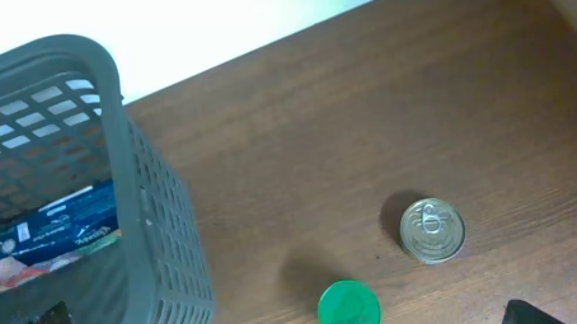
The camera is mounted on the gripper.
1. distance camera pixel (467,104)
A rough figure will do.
Looks like 58cm.
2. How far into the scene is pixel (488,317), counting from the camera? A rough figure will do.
It's 47cm away.
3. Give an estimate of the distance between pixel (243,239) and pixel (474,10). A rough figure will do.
I'd say 49cm.
